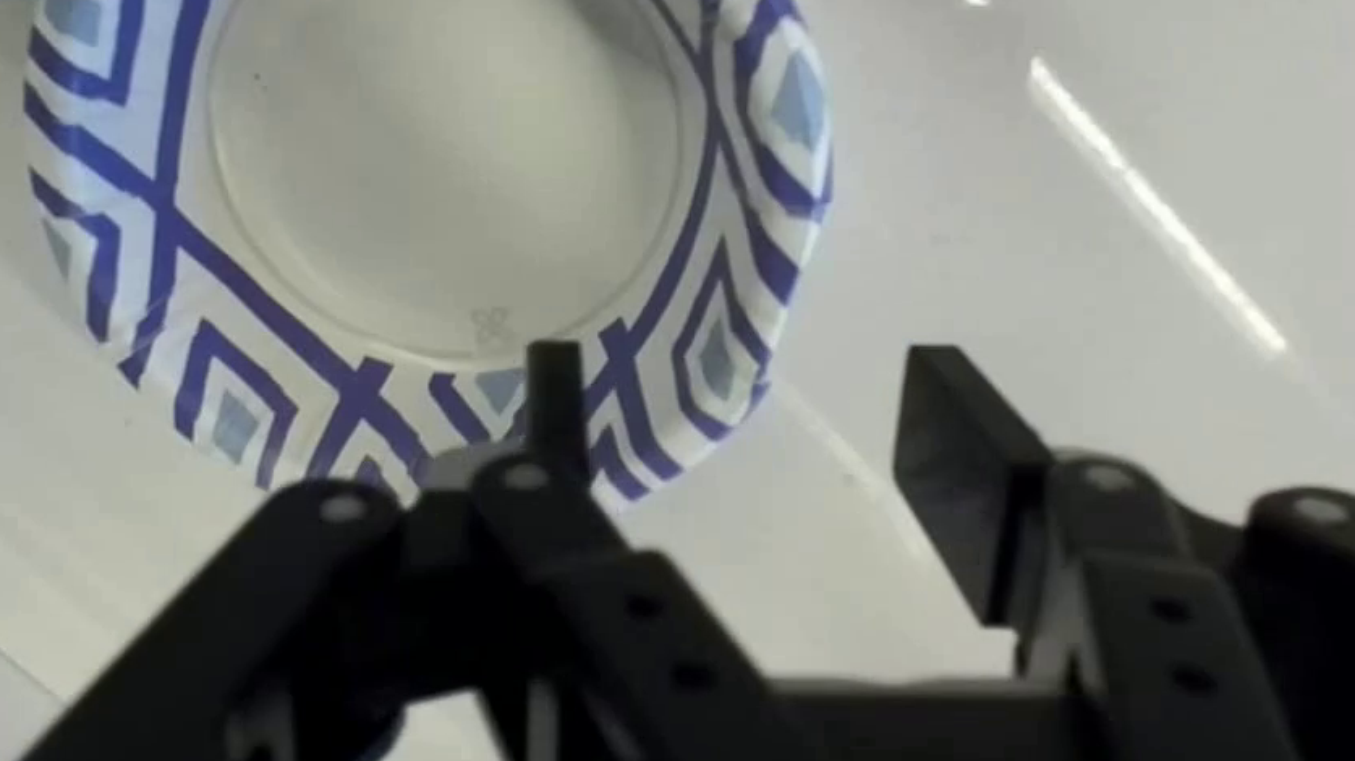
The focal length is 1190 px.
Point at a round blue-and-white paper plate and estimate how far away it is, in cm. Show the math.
Location: (423, 76)
Endpoints: (27, 99), (827, 133)
Span in pixels = sqrt((827 - 27)^2 + (133 - 99)^2) = 801 px
Physical span: about 14.4 cm
Depth = focal length * physical span / span in pixels = 1190 * 14.4 / 801 = 21.4 cm
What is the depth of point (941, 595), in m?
0.27
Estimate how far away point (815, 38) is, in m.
0.22
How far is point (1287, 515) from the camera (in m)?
0.12
